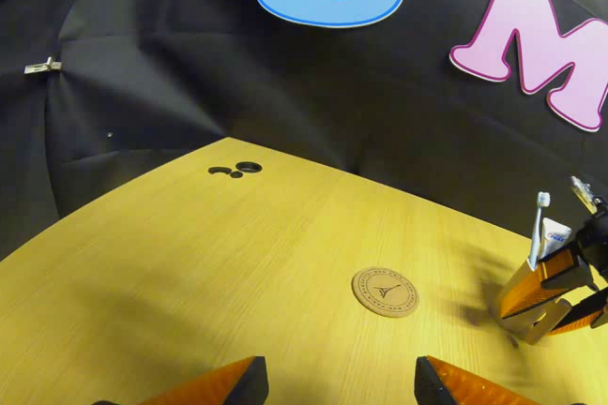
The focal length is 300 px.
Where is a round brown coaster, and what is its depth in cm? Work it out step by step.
Position in the image: (386, 292)
Endpoints: (354, 276), (416, 307)
Apparent span = √((416 - 354)² + (307 - 276)²) = 69 px
Real span ≈ 9.0 cm
Distance = focal length × real span / apparent span = 300 × 9.0 / 69 = 39.1 cm
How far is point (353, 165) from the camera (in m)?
0.659
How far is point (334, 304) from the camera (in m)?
0.329
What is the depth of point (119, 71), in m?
0.417
